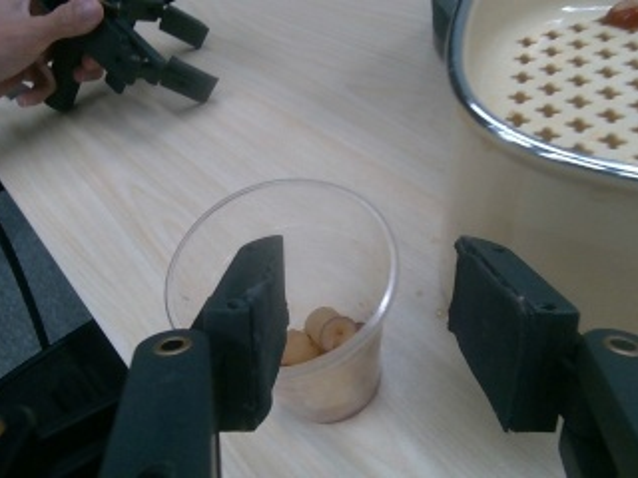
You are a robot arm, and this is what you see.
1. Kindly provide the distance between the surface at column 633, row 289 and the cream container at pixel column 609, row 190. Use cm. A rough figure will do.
about 4 centimetres
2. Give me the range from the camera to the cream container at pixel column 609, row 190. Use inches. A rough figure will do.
about 4 inches
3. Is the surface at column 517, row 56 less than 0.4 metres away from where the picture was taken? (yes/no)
yes
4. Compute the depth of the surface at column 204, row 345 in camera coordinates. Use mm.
about 67 millimetres
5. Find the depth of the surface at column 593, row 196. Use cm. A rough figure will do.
about 10 centimetres
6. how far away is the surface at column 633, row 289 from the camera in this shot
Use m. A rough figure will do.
about 0.12 metres
